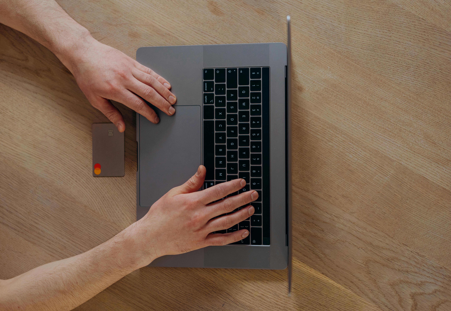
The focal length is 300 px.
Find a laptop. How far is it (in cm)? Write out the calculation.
Location: (221, 143)
Opposite edges: (208, 46), (239, 268)
Apparent size = sqrt((239 - 208)^2 + (268 - 46)^2) = 224 px
True size ≈ 34.4 cm
Distance = focal length * true size / apparent size = 300 * 34.4 / 224 = 46.1 cm
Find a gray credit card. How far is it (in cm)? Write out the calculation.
Location: (107, 151)
Opposite edges: (105, 123), (109, 176)
Apparent size = sqrt((109 - 105)^2 + (176 - 123)^2) = 53 px
True size ≈ 8.8 cm
Distance = focal length * true size / apparent size = 300 * 8.8 / 53 = 49.8 cm
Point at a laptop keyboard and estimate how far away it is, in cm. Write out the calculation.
Location: (239, 140)
Opposite edges: (229, 68), (252, 244)
Apparent size = sqrt((252 - 229)^2 + (244 - 68)^2) = 177 px
True size ≈ 27.0 cm
Distance = focal length * true size / apparent size = 300 * 27.0 / 177 = 45.8 cm
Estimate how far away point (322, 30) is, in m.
0.473
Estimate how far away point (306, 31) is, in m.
0.474
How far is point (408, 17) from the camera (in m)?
0.467
